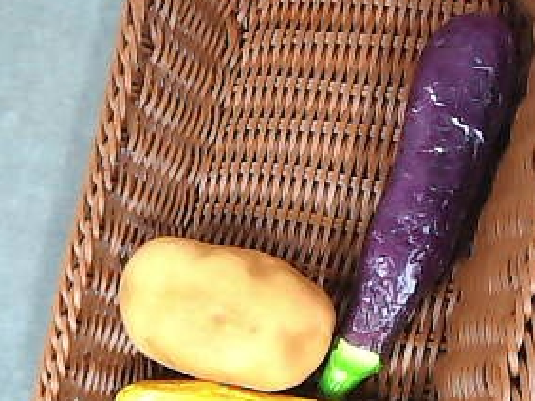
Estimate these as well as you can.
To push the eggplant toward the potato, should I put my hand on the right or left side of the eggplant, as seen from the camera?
right
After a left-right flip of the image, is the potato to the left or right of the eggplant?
right
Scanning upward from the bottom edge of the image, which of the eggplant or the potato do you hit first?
the potato
